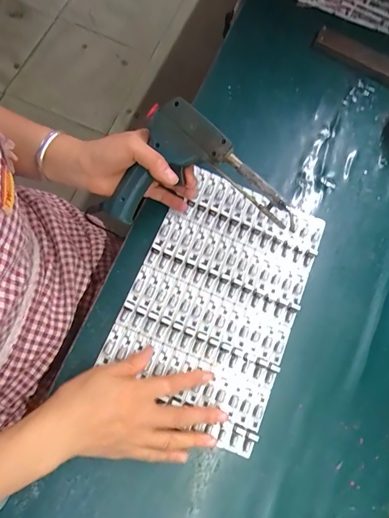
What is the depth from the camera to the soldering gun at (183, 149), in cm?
40.6
